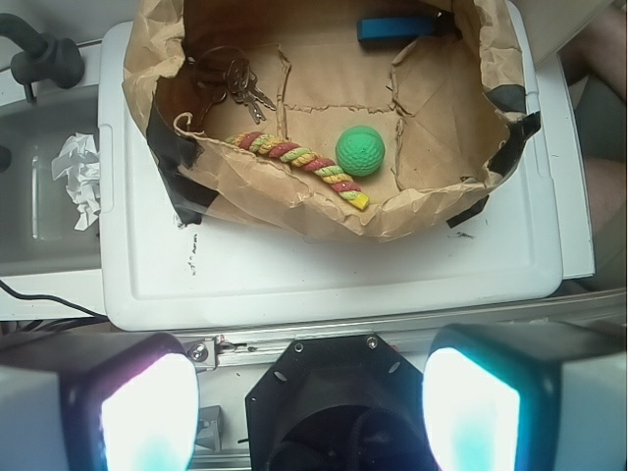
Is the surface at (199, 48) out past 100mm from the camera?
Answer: Yes
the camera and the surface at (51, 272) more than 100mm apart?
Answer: Yes
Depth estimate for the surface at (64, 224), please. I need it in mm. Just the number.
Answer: 342
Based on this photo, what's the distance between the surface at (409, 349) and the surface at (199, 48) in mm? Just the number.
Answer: 328
